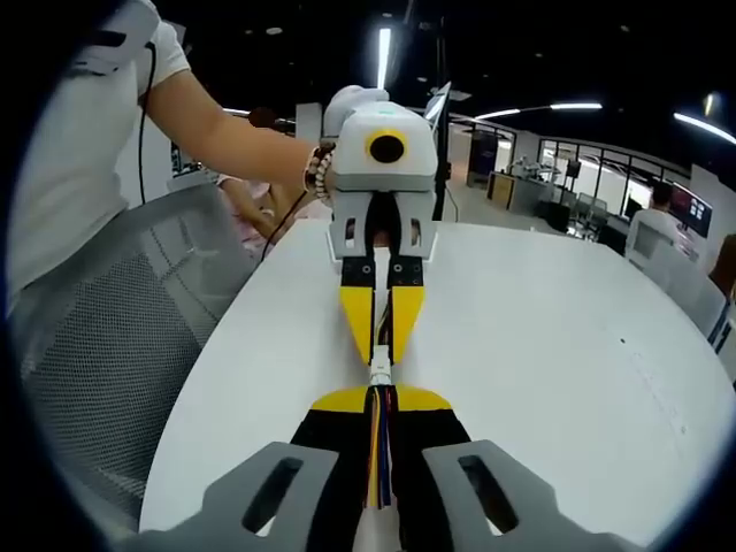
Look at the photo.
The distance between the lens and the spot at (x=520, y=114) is 157 inches.
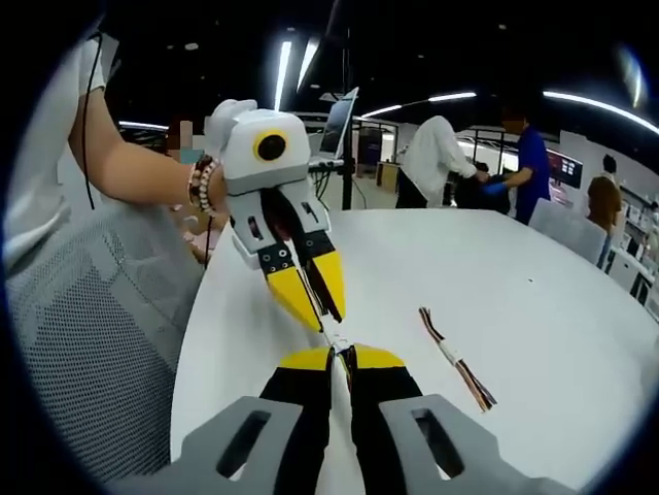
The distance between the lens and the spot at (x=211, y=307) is 10 inches.
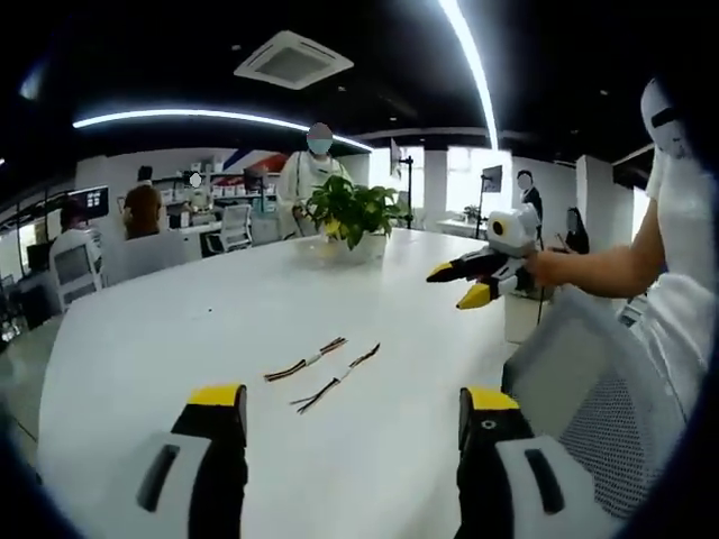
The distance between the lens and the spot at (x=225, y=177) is 178 inches.
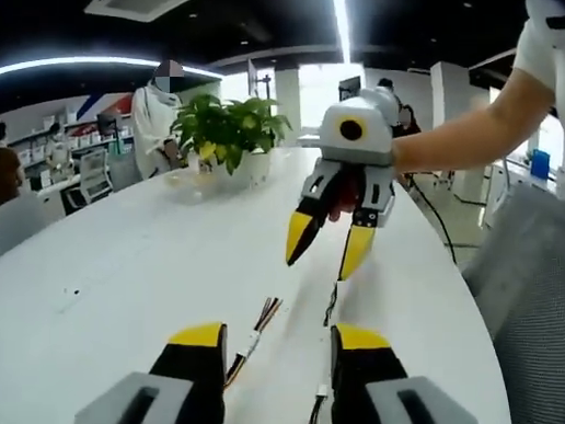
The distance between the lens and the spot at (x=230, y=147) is 25 inches.
